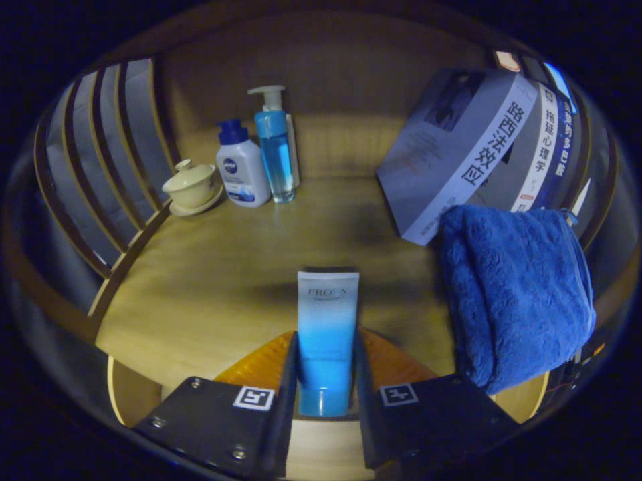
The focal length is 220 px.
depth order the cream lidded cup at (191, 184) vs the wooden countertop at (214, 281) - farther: cream lidded cup
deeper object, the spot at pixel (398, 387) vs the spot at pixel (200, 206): spot at pixel (200, 206)
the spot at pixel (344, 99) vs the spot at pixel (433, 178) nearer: spot at pixel (433, 178)
